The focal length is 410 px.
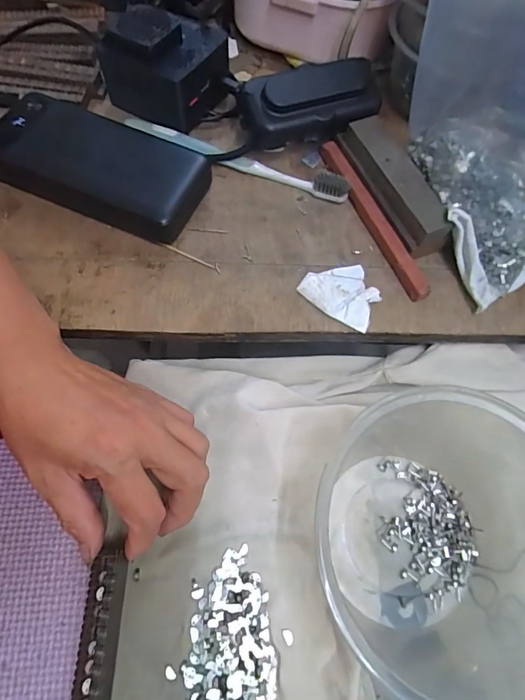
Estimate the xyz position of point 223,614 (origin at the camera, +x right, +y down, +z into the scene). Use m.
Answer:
(-0.022, 0.147, 0.228)

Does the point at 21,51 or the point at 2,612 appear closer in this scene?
the point at 2,612

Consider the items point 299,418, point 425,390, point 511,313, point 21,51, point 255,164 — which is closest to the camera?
point 425,390

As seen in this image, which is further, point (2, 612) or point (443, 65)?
point (443, 65)

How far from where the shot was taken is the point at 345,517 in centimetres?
26.0

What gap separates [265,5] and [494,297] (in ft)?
0.99

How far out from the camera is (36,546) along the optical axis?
0.24 m

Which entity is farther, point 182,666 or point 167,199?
point 167,199

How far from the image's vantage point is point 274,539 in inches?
9.61

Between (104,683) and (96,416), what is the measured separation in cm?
13.4

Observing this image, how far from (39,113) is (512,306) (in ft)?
1.22

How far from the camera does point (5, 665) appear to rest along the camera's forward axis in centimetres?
21.7

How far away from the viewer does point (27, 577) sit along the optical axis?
0.767ft

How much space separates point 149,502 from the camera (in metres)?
0.21

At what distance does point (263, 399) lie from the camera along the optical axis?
26.8 centimetres

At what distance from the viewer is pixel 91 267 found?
28.6cm

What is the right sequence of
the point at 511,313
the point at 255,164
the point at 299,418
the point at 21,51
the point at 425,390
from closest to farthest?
the point at 425,390 < the point at 299,418 < the point at 511,313 < the point at 255,164 < the point at 21,51

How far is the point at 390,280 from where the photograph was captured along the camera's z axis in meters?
0.29

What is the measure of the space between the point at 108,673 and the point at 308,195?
1.065 ft

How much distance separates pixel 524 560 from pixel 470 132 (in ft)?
0.99

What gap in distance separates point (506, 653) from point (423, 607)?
0.05 meters

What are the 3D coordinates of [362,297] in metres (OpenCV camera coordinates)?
(0.067, -0.036, 0.278)

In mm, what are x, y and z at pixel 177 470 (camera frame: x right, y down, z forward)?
(-45, 63, 216)
